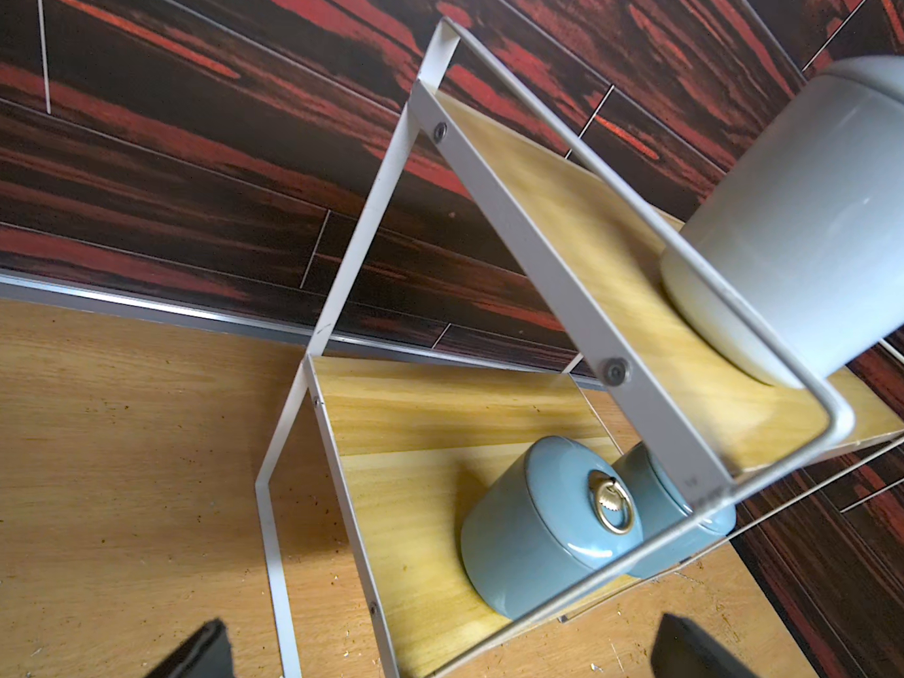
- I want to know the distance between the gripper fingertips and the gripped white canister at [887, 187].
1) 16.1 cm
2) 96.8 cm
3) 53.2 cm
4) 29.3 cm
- 1) 16.1 cm
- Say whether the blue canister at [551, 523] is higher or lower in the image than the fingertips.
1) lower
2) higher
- 2) higher
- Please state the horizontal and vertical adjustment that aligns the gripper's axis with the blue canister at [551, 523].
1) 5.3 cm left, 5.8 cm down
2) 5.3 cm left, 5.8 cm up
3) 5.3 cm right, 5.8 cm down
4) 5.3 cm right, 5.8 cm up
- 3) 5.3 cm right, 5.8 cm down
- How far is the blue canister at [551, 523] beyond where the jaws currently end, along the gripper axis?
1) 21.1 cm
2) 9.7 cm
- 2) 9.7 cm
